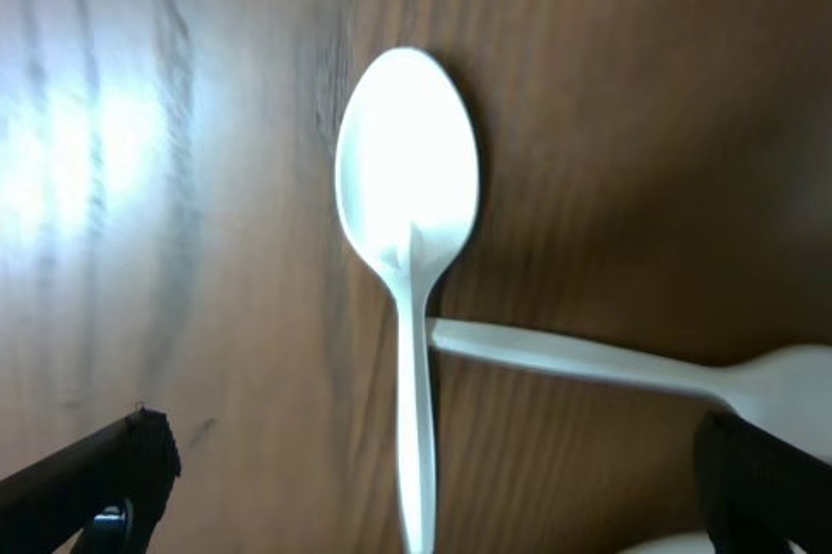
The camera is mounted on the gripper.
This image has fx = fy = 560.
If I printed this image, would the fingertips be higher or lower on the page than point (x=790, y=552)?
higher
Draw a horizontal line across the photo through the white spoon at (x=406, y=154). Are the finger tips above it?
no
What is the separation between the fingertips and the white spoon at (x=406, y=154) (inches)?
3.1
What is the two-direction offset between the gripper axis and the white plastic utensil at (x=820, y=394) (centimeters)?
12.5 right, then 4.6 down
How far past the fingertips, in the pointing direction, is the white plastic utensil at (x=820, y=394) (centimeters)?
6.6
